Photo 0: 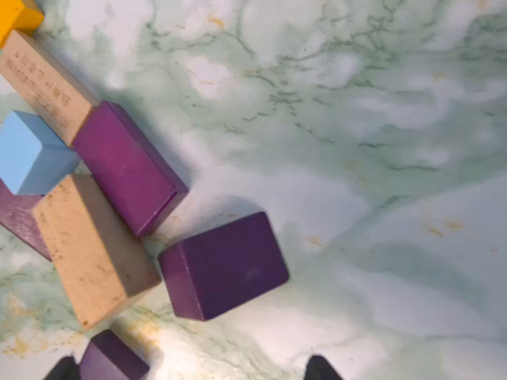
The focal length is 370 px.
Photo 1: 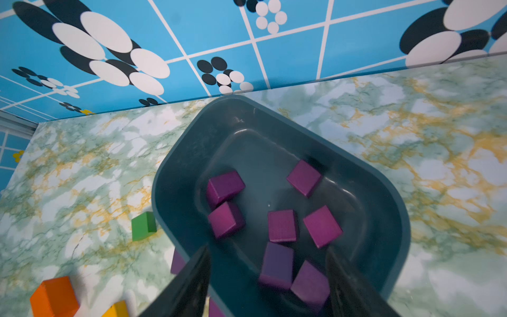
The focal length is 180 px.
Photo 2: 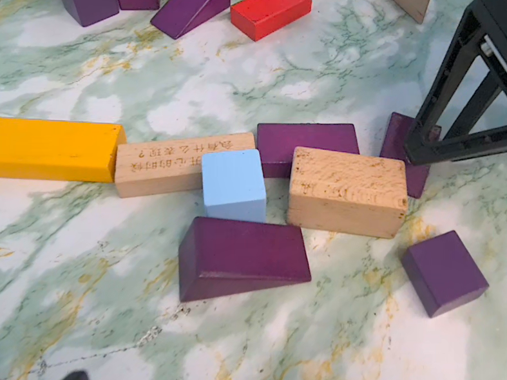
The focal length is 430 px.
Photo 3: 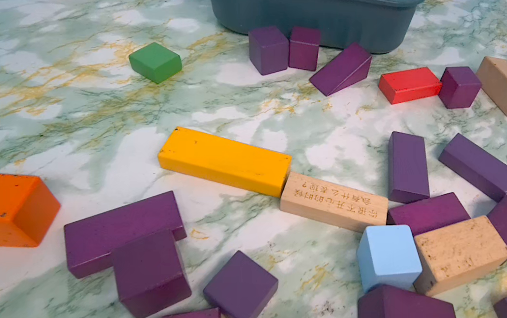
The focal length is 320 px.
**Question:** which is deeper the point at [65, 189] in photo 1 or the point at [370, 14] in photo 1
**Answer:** The point at [65, 189] in photo 1.

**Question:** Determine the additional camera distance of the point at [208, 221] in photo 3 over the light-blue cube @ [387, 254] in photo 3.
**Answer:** Roughly 54 mm.

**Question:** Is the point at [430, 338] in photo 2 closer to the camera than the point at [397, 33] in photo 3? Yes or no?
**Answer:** Yes.

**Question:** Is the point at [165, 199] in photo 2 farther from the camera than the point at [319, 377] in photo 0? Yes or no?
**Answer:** Yes.

